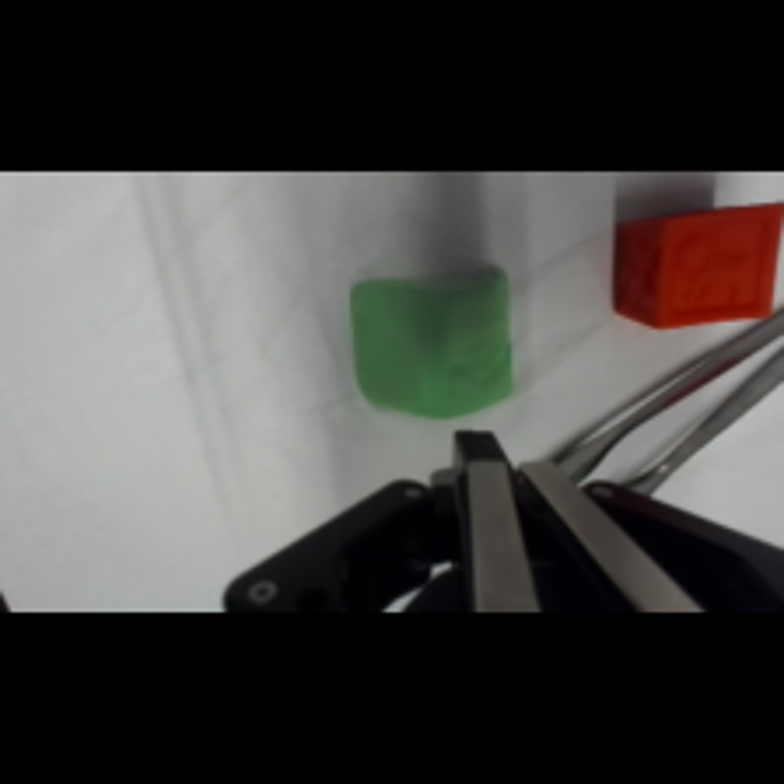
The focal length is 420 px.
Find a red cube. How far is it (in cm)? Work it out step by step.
Pixel: (719, 264)
Edges: (694, 216), (707, 320)
Apparent span = √((707 − 694)² + (320 − 216)²) = 105 px
Real span ≈ 5.3 cm
Depth = focal length × real span / apparent span = 420 × 5.3 / 105 = 21.2 cm
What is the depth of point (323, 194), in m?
0.251
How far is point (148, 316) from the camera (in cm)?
27.9
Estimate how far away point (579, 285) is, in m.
0.261
